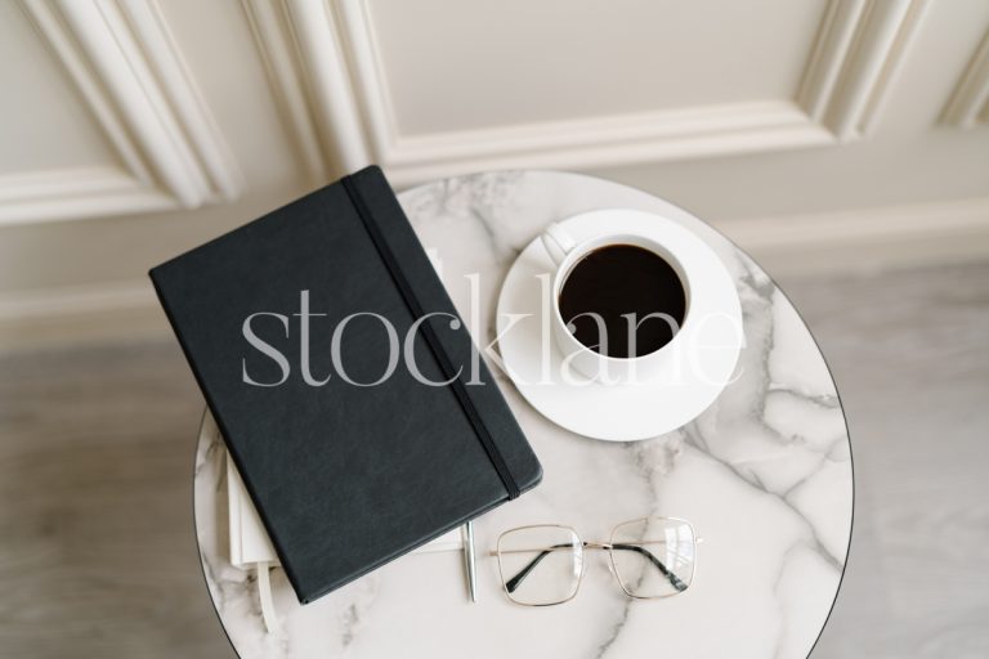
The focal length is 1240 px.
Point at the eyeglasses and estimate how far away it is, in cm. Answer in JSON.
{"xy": [626, 548], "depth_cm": 74.7}
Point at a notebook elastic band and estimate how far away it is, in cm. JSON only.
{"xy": [433, 339], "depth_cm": 74.3}
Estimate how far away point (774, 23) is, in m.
0.895
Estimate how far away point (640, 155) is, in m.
1.007
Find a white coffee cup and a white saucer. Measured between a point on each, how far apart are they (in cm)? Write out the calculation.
White coffee cup: pixel (576, 348), depth ≈ 73.1 cm
White saucer: pixel (621, 399), depth ≈ 76.5 cm
Offset in the image plane ≈ 4.4 cm
Depth offset = 76.5 − 73.1 = 3.4 cm
Straight-line distance = √(offset in the image plane² + depth offset²) = √(4.4² + 3.4²) = 5.6 cm
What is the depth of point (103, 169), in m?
0.994
